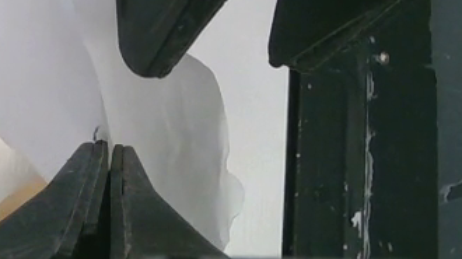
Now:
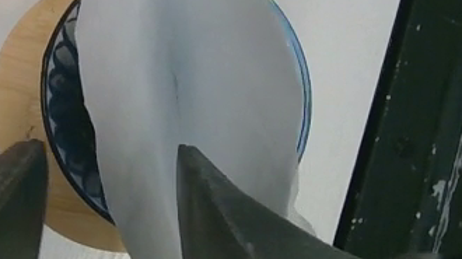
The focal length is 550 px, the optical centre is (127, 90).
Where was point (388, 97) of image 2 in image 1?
[298, 155]
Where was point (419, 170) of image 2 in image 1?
[337, 208]
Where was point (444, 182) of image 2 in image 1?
[360, 213]
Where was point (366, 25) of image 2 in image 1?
[265, 99]
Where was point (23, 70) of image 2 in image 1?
out of view
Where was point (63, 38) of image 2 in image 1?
out of view
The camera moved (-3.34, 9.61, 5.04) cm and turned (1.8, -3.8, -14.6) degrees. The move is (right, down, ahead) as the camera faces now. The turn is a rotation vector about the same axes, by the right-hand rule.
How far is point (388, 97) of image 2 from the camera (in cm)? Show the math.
Same point in image 1: (298, 155)
Lens distortion: small
Without the rotation = (298, 155) rotated by (-1.8, 3.8, 14.6) degrees = (315, 221)
Shift in y = 221 - 97 = 124 px
Pixels from centre = 221 - 90 = 131 px
Depth = (focal length × move down - pixels from centre × move ahead) / shift = (550 × 9.61 - 131 × 5.04) / 124 = (5285.5 - 660.24) / 124 = 4625.26 / 124 = 37.3 cm
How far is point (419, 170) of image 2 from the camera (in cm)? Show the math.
Same point in image 1: (337, 208)
Lens distortion: small
Without the rotation = (337, 208) rotated by (-1.8, 3.8, 14.6) degrees = (341, 285)
Shift in y = 285 - 170 = 115 px
Pixels from centre = 285 - 90 = 195 px
Depth = (focal length × move down - pixels from centre × move ahead) / shift = (550 × 9.61 - 195 × 5.04) / 115 = (5285.5 - 982.8) / 115 = 4302.7 / 115 = 37.4 cm
